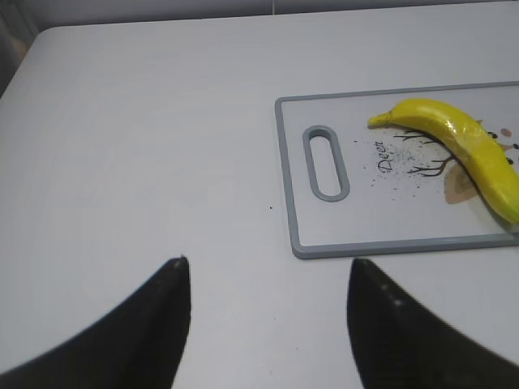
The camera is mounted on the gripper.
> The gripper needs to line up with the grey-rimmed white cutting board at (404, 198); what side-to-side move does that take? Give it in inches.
5.4 right
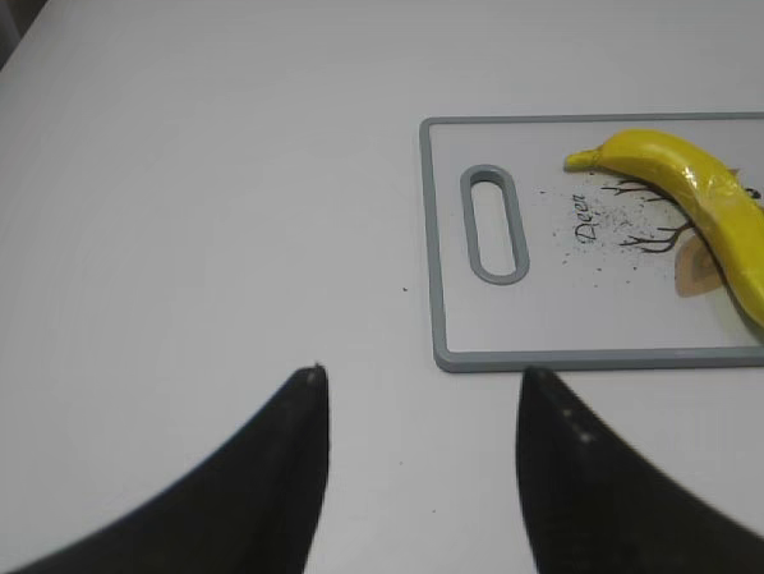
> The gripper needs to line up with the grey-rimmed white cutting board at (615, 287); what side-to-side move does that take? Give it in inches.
5.0 right
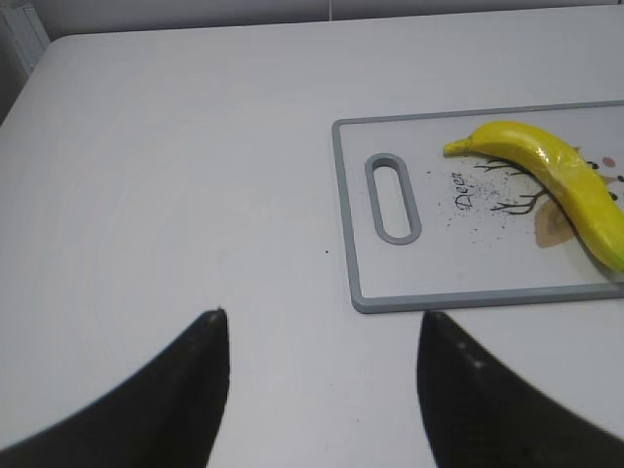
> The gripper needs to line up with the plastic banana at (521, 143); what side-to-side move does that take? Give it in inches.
7.2 right
